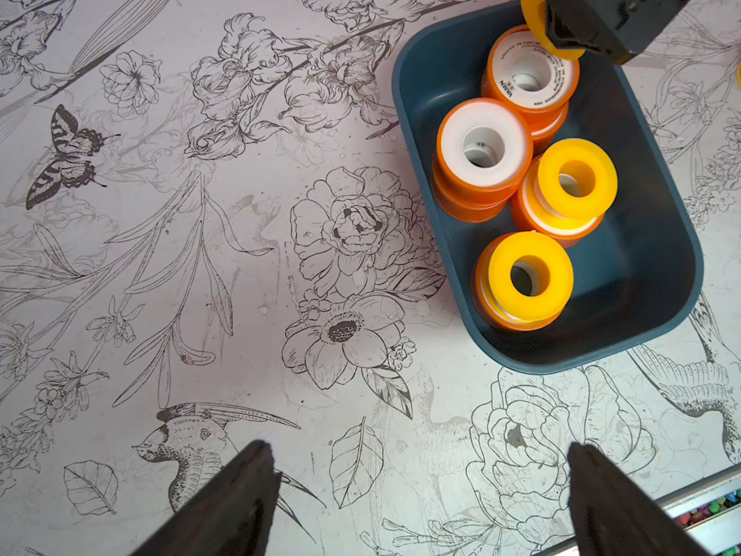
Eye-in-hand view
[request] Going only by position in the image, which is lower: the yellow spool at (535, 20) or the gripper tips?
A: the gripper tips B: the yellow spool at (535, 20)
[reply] A
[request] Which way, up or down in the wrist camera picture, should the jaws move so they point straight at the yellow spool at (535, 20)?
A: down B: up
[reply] B
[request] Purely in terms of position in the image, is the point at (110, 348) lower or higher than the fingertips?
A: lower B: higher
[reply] B
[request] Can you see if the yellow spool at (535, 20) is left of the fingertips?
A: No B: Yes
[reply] A
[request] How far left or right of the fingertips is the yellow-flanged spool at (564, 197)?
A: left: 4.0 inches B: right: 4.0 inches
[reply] B
